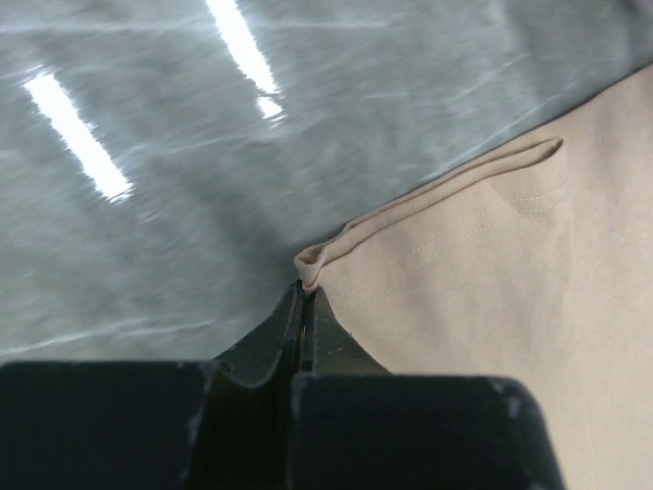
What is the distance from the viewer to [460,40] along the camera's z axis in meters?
0.151

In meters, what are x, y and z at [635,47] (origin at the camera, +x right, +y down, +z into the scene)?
(0.134, -0.086, 0.171)

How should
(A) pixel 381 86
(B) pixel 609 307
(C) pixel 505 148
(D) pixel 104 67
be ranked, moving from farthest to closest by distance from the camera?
(B) pixel 609 307 → (C) pixel 505 148 → (A) pixel 381 86 → (D) pixel 104 67

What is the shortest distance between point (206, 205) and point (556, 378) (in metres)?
0.219

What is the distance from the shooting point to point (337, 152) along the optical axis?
153 mm

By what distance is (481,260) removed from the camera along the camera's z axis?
7.31 inches

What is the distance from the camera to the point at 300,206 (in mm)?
156

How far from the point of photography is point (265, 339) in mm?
93

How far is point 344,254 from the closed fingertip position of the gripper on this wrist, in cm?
2.8

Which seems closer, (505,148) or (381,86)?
(381,86)

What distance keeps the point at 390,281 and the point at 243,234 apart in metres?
0.067

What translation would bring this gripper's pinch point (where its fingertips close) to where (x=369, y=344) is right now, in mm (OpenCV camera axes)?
(26, 27, 34)

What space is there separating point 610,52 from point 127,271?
8.53 inches

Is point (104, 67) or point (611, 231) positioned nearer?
point (104, 67)

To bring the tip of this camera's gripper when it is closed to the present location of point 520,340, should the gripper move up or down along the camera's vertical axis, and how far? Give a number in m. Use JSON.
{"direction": "down", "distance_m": 0.032}

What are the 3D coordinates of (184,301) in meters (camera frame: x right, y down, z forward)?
(-0.055, 0.021, 0.156)

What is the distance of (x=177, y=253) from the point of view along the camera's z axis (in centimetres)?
14.9

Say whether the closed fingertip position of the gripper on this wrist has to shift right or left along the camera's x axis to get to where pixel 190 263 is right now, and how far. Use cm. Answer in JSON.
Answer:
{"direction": "left", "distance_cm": 4.5}

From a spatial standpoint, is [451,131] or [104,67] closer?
[104,67]

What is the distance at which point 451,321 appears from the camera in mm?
192

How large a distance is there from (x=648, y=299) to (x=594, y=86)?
0.138 meters

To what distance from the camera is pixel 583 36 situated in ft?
0.535

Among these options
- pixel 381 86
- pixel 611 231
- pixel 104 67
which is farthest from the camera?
pixel 611 231

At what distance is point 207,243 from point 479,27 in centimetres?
13.2

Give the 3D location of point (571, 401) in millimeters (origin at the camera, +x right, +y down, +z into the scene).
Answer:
(152, 95, 244)

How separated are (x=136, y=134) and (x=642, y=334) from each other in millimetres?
295

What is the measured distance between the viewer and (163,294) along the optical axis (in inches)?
6.01
